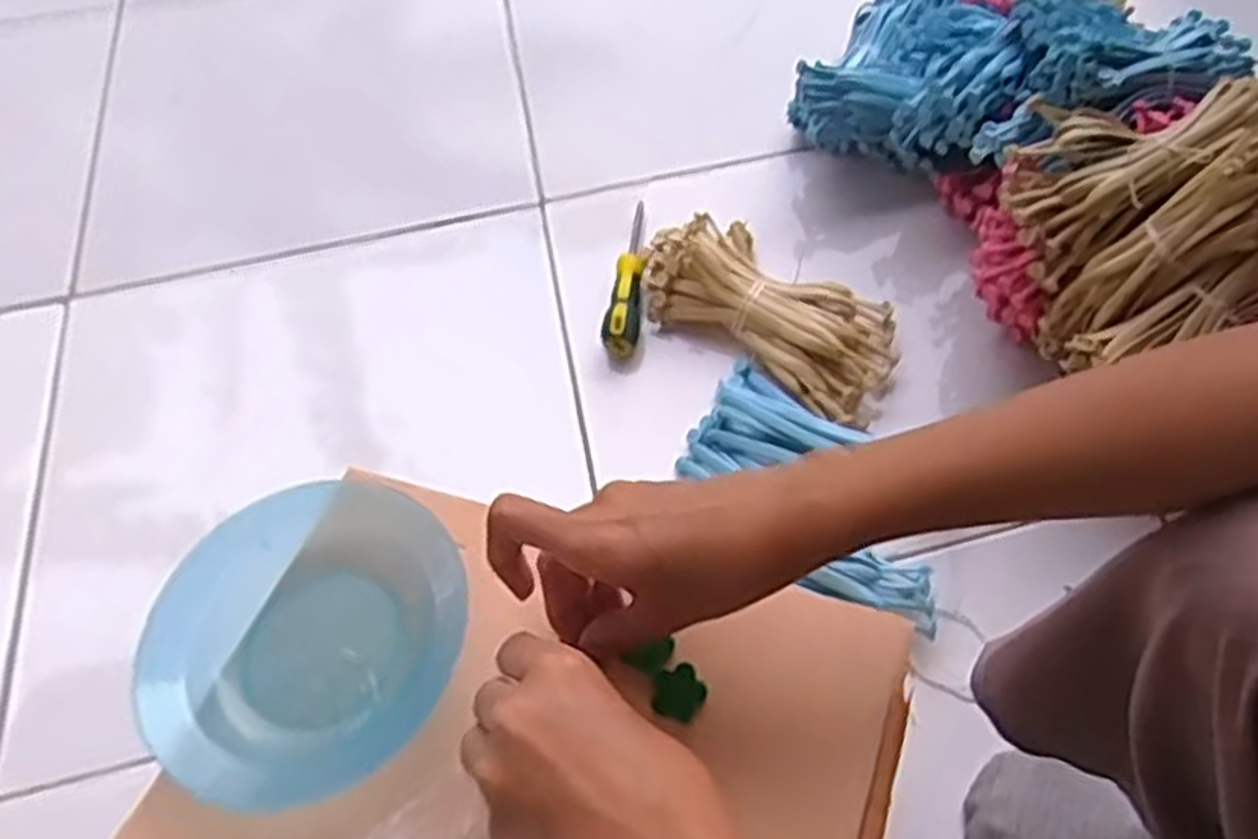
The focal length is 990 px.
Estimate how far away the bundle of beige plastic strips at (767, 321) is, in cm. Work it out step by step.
Edges: (645, 244), (892, 379)
Real size ≈ 23.0 cm
Size in pixels = sqrt((892 - 645)^2 + (379 - 244)^2) = 281 px
Distance = focal length * real size / size in pixels = 990 * 23.0 / 281 = 81.0 cm
